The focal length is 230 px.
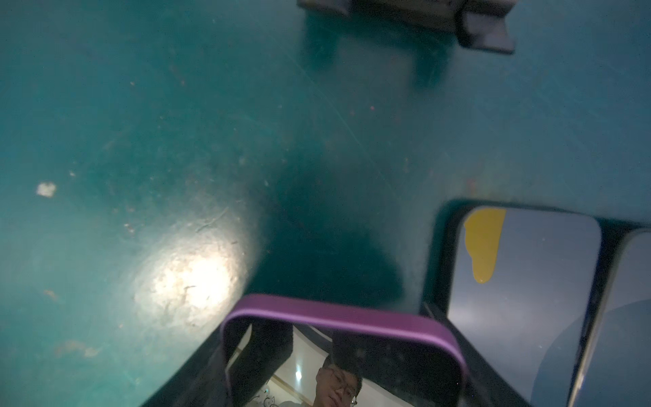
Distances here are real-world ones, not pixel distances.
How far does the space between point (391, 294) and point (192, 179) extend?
9.5cm

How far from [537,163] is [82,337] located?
0.20m

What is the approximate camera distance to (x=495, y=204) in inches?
4.03

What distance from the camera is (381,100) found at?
3.61 inches

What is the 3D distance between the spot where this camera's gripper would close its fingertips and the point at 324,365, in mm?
15

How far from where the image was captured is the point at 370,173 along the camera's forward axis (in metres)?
0.10

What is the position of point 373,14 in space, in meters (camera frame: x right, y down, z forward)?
(0.017, -0.062, 0.088)

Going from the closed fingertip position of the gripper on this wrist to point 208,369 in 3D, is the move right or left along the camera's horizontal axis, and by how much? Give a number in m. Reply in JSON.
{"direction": "left", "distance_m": 0.033}

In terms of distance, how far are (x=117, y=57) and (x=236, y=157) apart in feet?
0.17

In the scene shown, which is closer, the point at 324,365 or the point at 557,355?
the point at 324,365

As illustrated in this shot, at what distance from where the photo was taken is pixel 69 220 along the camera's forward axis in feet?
0.28

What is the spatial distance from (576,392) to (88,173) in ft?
0.77

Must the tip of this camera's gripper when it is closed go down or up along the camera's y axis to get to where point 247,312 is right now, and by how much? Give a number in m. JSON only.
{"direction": "up", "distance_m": 0.017}

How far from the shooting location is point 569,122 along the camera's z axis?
0.331 ft

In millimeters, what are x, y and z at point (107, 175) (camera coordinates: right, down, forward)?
(-83, -4, 86)

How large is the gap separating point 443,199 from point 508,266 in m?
0.04

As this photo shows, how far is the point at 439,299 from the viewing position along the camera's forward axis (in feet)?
0.34

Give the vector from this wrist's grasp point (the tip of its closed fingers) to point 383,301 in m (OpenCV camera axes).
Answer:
(0.026, -0.003, 0.008)

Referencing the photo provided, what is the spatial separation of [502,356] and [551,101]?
10.9 centimetres

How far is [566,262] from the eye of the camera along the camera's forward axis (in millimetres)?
103

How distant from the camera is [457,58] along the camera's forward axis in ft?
0.30

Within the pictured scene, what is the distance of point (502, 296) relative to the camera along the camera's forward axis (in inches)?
3.99

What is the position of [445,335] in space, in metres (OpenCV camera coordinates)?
(0.034, 0.040, 0.066)

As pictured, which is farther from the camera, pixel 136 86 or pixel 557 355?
pixel 557 355

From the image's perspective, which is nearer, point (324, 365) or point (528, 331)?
point (324, 365)
